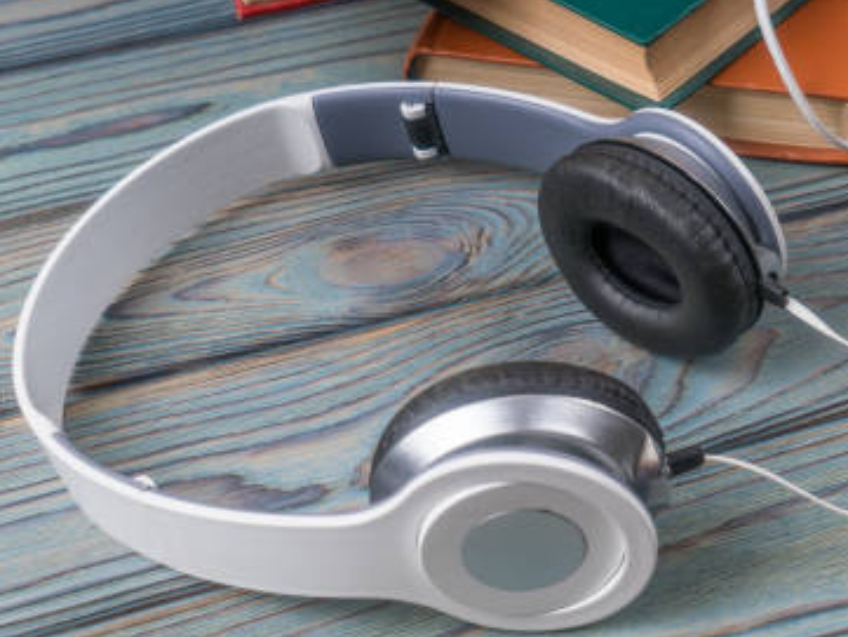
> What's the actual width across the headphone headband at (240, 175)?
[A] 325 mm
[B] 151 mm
B
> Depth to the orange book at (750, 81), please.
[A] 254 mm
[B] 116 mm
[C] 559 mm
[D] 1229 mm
C
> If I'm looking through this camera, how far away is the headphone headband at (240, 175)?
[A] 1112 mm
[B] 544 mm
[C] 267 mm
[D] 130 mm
B
